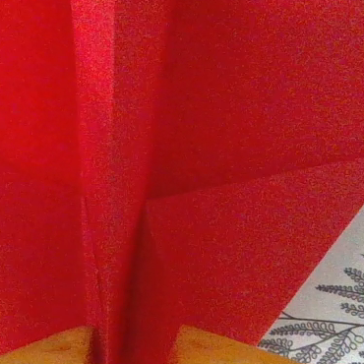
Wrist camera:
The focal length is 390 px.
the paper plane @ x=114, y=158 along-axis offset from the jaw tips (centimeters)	1.7
